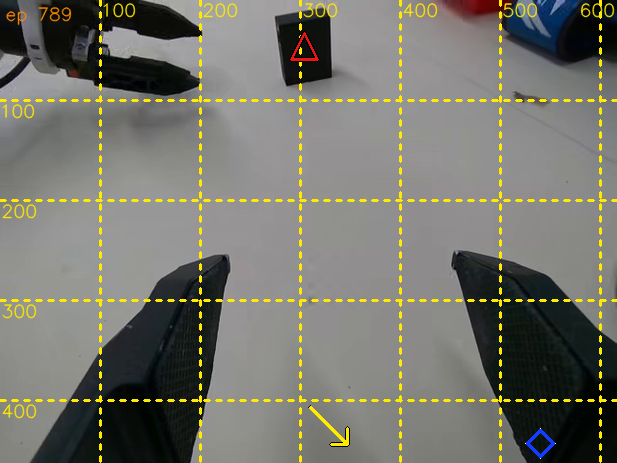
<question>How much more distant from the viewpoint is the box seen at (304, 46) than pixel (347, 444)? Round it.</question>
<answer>Depth difference is 17cm.</answer>
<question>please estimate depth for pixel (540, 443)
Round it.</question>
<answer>Pixel (540, 443) sits about 7cm away.</answer>
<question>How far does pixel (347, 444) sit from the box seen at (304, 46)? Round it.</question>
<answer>About 29cm apart.</answer>
